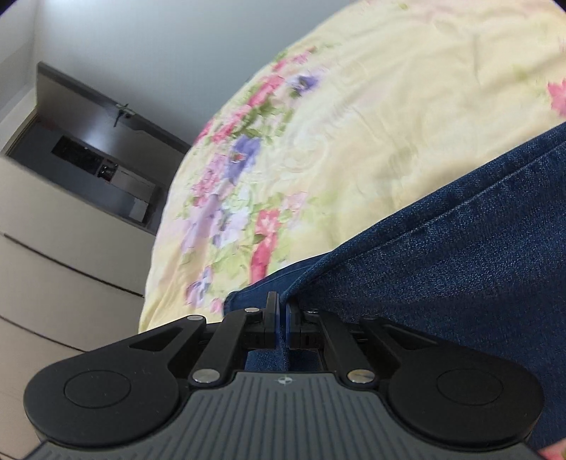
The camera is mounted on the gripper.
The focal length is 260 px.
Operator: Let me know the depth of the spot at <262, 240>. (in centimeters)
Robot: It's 31.3 cm away.
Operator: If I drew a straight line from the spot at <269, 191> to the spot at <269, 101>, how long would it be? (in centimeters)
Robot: It comes to 25.2 cm.
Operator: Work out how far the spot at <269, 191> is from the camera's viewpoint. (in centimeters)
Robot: It's about 34.2 cm away.
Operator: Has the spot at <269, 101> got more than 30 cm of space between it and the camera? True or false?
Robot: True
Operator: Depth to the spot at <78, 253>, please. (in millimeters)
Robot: That's 1164 mm.
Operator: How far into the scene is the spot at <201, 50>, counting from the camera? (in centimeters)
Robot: The spot at <201, 50> sits about 144.1 cm away.
